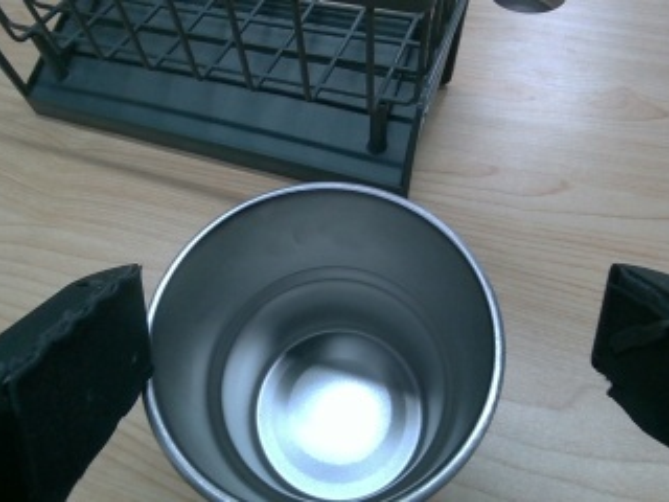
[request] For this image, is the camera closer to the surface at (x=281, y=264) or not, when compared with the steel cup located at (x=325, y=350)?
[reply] yep
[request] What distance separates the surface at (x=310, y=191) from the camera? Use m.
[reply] 0.119
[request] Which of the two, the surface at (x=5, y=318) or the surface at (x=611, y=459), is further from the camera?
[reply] surface at (x=5, y=318)
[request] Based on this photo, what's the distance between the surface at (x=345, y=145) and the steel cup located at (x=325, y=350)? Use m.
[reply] 0.098
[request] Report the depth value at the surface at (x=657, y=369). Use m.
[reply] 0.073
